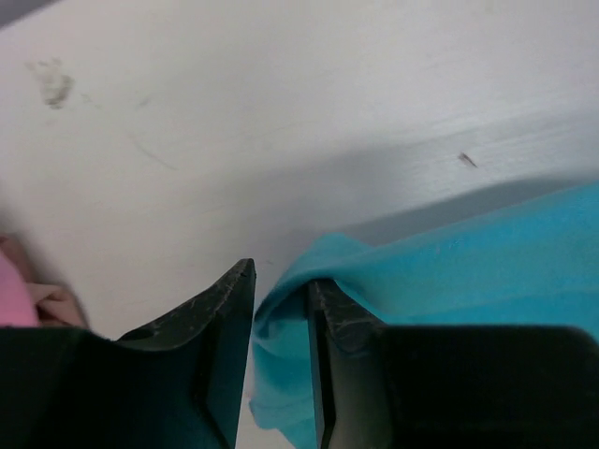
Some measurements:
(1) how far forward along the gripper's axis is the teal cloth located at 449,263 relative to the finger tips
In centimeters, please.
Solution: 1.3 cm
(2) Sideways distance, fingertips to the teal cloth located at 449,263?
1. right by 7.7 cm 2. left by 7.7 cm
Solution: 1.
